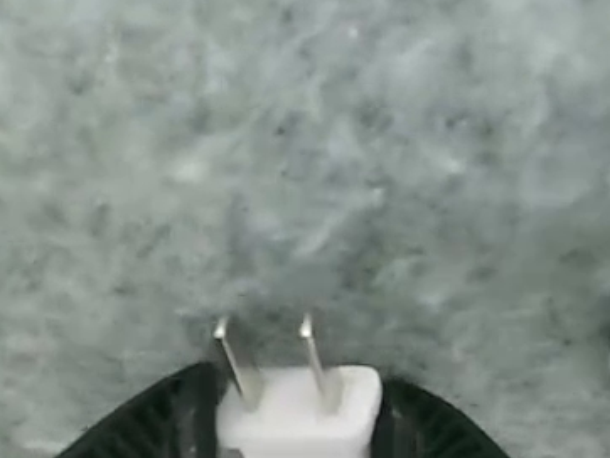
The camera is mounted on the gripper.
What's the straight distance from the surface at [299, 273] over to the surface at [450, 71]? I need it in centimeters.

Straight line: 3.8 cm.

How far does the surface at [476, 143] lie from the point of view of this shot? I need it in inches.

4.3 in from the camera.

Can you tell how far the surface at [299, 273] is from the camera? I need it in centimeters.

Roughly 12.0 cm from the viewpoint.

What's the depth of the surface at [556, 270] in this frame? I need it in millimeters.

It's 116 mm away.

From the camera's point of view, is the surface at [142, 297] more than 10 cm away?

Yes

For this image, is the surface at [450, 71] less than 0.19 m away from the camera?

Yes

